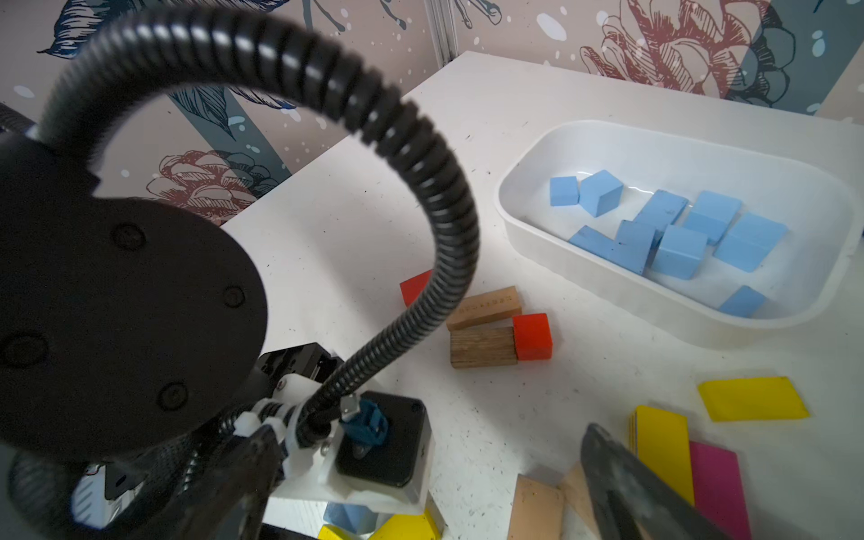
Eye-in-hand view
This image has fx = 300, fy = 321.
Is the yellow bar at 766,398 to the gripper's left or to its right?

It's right for the yellow bar at 766,398.

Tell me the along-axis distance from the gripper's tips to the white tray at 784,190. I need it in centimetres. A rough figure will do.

19 centimetres from the fingertips.

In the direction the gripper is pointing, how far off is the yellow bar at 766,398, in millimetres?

Approx. 87 millimetres.

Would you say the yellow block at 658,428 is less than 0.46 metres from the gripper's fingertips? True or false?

true

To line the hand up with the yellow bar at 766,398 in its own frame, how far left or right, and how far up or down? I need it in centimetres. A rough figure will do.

The gripper should go 23 centimetres right and 8 centimetres down.

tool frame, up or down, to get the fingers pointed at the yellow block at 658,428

Move down.

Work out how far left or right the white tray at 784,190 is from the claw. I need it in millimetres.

Just about 292 millimetres right.

